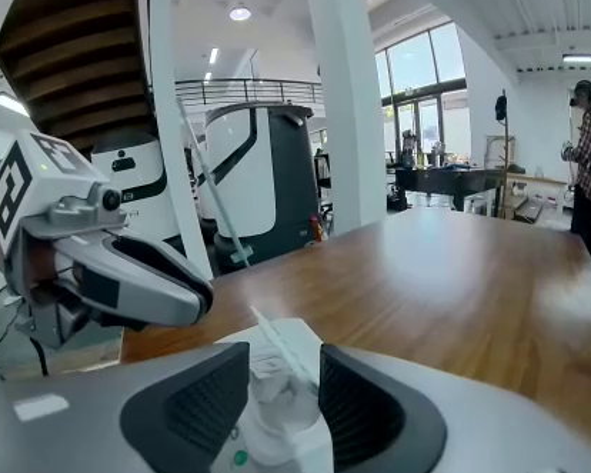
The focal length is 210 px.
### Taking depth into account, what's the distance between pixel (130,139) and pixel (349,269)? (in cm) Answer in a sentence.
Between pixel (130,139) and pixel (349,269), the distance is 167.6 centimetres.

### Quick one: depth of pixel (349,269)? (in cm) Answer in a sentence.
The distance between the lens and pixel (349,269) is 40.7 centimetres.

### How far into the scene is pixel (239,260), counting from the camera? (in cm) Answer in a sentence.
Along the camera's viewing axis, pixel (239,260) is 111.1 centimetres out.

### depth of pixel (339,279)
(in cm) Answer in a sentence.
Measured from the camera, pixel (339,279) is 37.7 centimetres away.

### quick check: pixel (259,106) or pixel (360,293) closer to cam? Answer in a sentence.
For pixel (259,106) versus pixel (360,293), closer to the camera is pixel (360,293).

